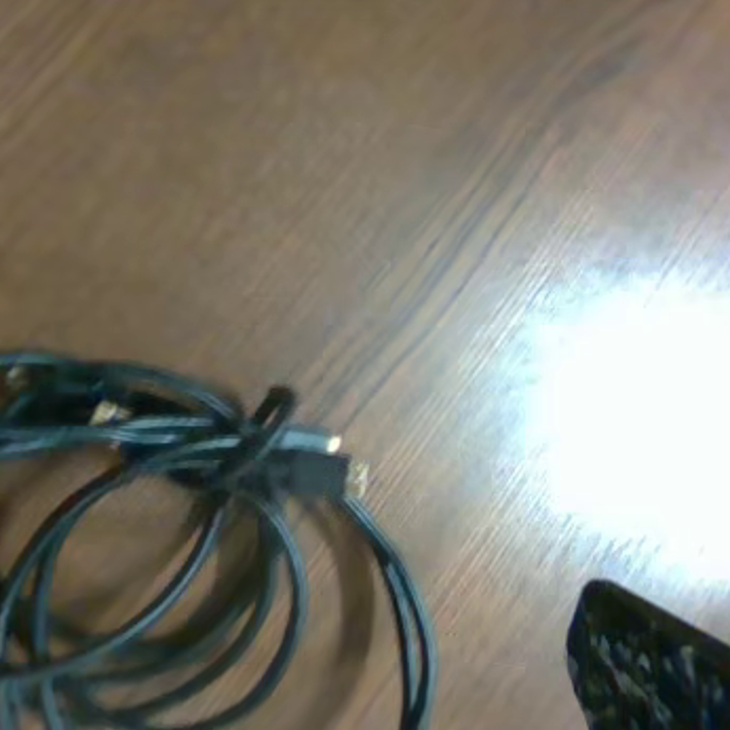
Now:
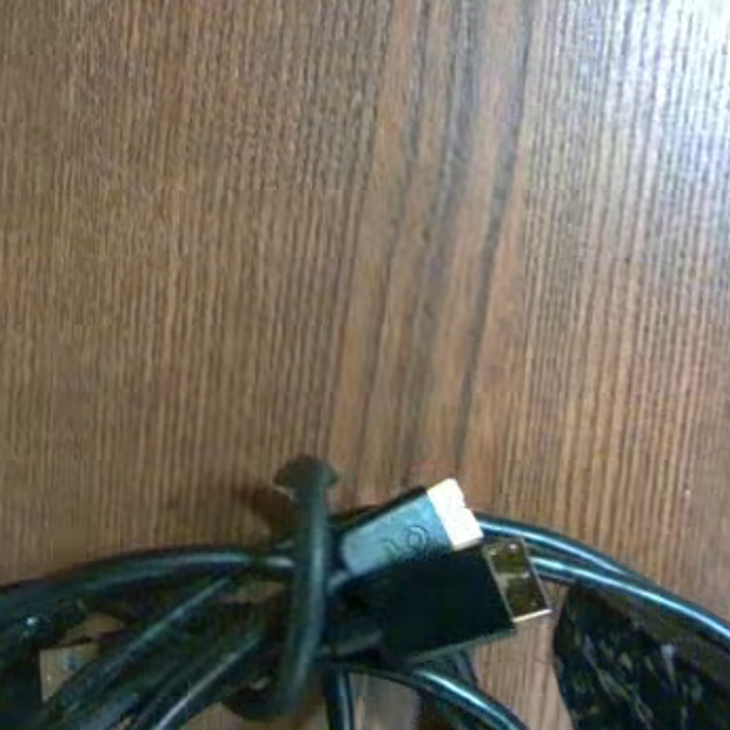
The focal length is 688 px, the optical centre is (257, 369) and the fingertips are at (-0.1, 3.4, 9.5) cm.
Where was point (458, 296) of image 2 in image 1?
[374, 371]
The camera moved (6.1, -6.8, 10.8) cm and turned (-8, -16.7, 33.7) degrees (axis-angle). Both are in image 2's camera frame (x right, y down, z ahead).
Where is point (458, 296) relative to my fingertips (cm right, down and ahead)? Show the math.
Same point in image 1: (374, 371)
Lens distortion: small
Corrected for the turn = (374, 371) rotated by (8, 16.7, -33.7) degrees = (538, 140)
Disparity in y = 140 - 296 = -156 px
Pixels from centre = 140 - 369 = -229 px
Depth = (focal length · move down - pixels from centre · move ahead) / disparity = (688 · (-6.8) - (-229) · 10.8) / (-156) = (-4678.4 - (-2473.2)) / (-156) = -2205.2 / (-156) = 14.1 cm
Right of the camera = (x - centre x) · depth / focal length = (458 - 257) · 14.1 / 688 = 4.1 cm
Down from the camera = (y - centre y) · depth / focal length = (296 - 369) · 14.1 / 688 = -1.5 cm
Offset = (right, down, depth) - fingertips = (4.1, -1.5, 14.1) - (-0.1, 3.4, 9.5) = (4.2, -4.9, 4.6) cm
Would closing now pinch that exact spot? no
